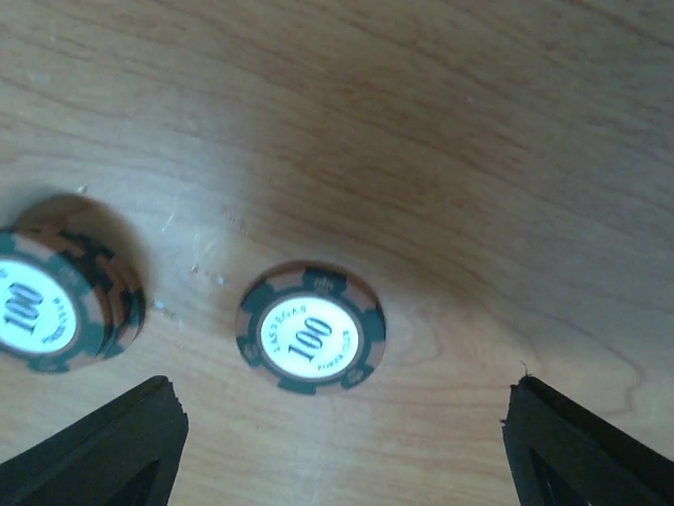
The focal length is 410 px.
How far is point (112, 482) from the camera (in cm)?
6.8
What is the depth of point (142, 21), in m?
0.082
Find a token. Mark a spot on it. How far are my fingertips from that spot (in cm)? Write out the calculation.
Where the fingertips would meet: at (342, 398), depth: about 9.5 cm
Token: at (310, 320), depth: about 10.6 cm
Ahead = object depth - fingertip depth = 10.6 - 9.5 = 1.1 cm
Right of the fingertips: about -0.8 cm
Down from the fingertips: about -1.6 cm
Total distance = sqrt(ahead^2 + right^2 + down^2) = sqrt(1.1^2 + (-0.8)^2 + (-1.6)^2) = 2.1 cm
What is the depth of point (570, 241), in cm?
9.6
